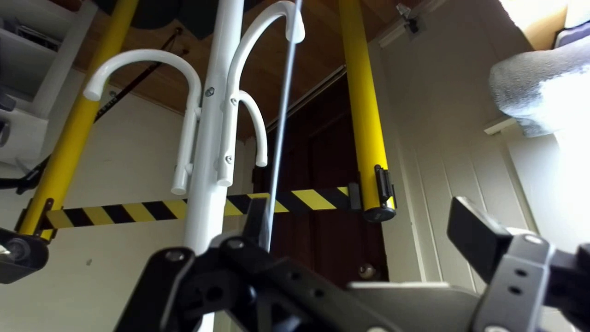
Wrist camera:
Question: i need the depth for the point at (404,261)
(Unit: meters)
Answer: Maybe 1.134 m.

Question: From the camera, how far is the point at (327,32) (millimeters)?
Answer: About 1588 mm from the camera.

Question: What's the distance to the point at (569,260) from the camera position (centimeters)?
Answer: Depth: 11.3 cm.

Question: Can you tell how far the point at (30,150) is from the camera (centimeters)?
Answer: Depth: 137.1 cm.

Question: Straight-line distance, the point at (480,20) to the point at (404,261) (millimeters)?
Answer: About 901 mm.

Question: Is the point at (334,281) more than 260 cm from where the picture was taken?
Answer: no

